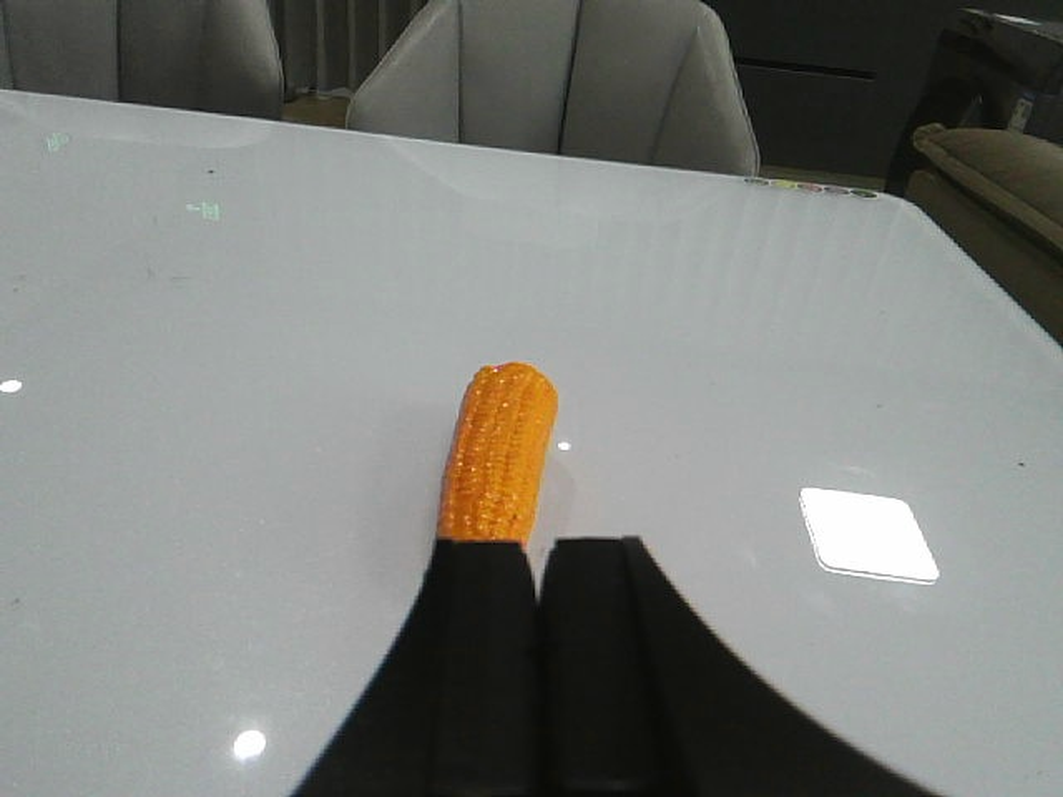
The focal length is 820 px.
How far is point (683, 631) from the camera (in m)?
0.088
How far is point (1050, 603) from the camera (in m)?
0.358
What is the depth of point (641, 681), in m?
0.085
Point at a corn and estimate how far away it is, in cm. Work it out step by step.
Location: (504, 427)
Edges: (452, 444), (542, 462)
Apparent size = sqrt((542 - 452)**2 + (462 - 444)**2) = 92 px
True size ~ 3.9 cm
Depth = focal length * true size / apparent size = 820 * 3.9 / 92 = 34.8 cm
